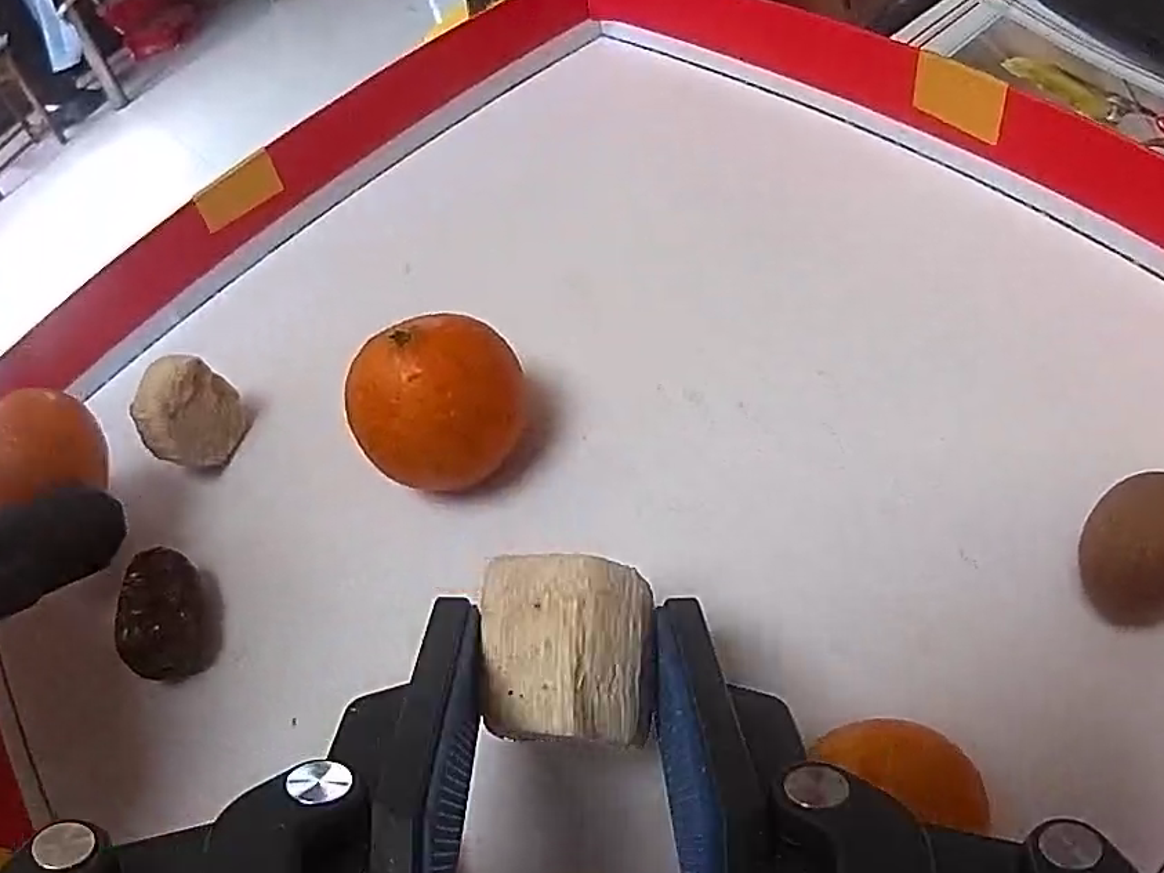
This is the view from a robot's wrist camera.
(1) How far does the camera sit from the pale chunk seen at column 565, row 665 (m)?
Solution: About 0.108 metres.
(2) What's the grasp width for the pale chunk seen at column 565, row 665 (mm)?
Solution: It's about 23 millimetres across.
